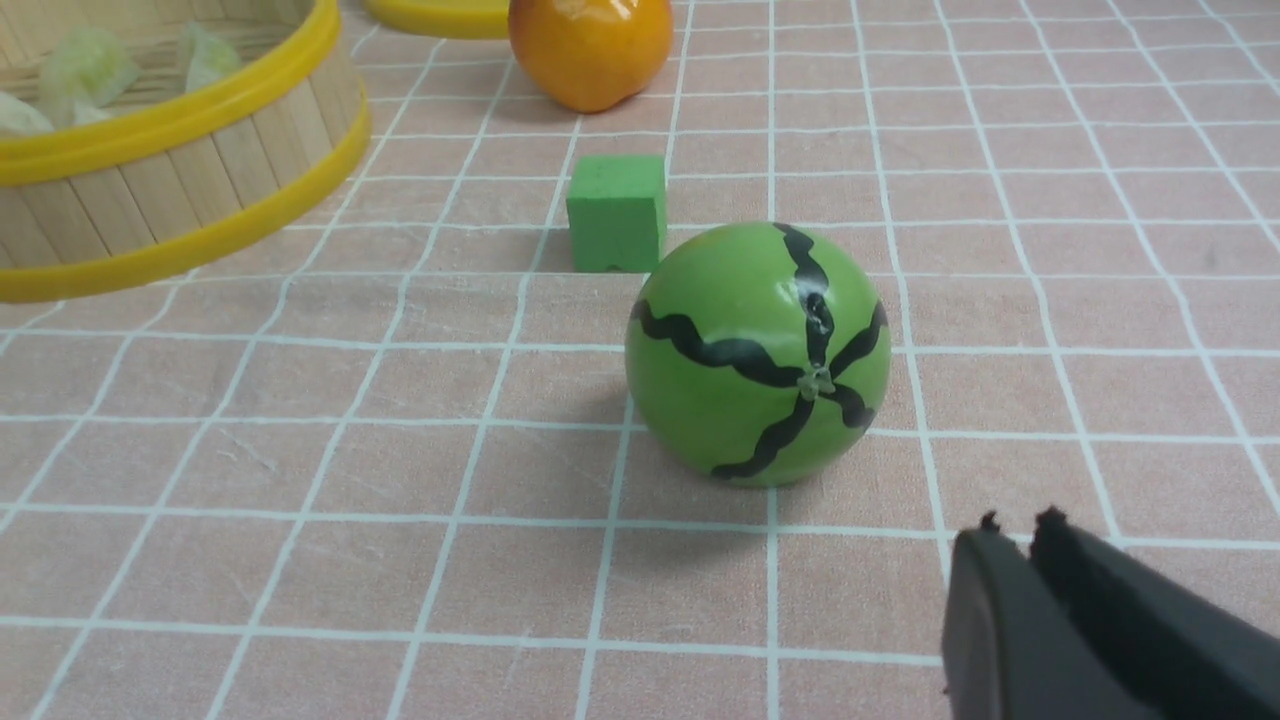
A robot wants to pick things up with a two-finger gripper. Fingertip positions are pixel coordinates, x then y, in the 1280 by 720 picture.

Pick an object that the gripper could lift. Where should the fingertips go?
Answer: [[606, 342], [916, 365]]

